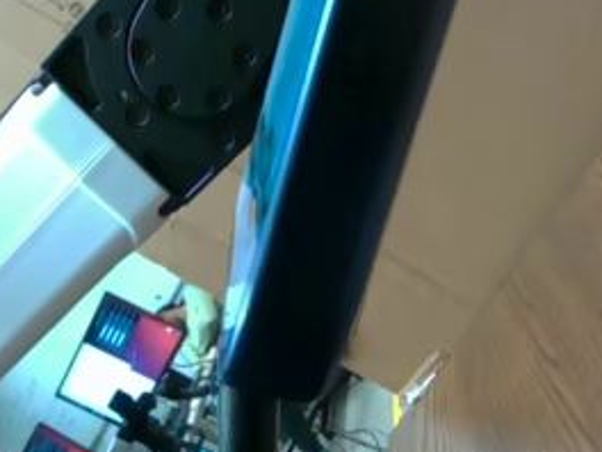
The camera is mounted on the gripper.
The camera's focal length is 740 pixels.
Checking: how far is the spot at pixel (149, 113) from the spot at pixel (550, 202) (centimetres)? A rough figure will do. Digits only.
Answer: 67
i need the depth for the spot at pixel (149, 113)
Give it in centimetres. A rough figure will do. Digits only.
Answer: 21
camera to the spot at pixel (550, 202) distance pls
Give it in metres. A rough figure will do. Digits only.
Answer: 0.80
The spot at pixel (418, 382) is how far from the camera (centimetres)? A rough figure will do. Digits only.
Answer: 88
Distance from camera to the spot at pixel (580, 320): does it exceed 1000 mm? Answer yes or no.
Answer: no
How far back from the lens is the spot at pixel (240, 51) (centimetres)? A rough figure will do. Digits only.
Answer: 20
